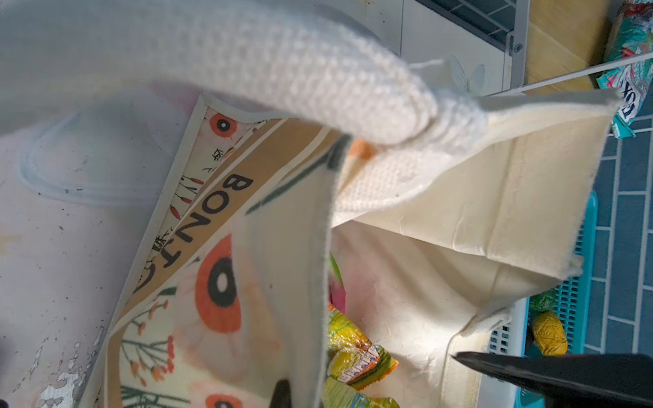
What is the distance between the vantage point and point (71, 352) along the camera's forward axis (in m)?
0.244

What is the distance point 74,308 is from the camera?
24.4 cm

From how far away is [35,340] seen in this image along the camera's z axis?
22.9cm

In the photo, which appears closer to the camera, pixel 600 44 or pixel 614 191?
pixel 600 44

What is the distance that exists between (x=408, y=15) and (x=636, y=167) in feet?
1.640

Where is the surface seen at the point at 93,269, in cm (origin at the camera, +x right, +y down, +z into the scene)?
(-20.9, 5.5, 25.2)

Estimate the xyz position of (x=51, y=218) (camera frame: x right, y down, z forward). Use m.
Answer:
(-0.232, 0.011, 0.234)

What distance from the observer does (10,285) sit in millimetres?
219

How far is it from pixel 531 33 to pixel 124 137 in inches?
16.29

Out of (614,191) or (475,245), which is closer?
(475,245)

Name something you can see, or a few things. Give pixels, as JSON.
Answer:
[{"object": "thick rope handle", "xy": [245, 53]}]

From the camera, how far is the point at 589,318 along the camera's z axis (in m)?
0.662

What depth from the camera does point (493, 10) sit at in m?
0.560

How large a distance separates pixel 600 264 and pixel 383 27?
600mm

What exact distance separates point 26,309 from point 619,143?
35.98 inches

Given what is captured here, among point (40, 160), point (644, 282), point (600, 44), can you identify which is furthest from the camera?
point (644, 282)

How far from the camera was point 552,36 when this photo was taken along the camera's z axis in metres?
0.373

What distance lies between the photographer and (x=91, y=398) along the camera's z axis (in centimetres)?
25.0
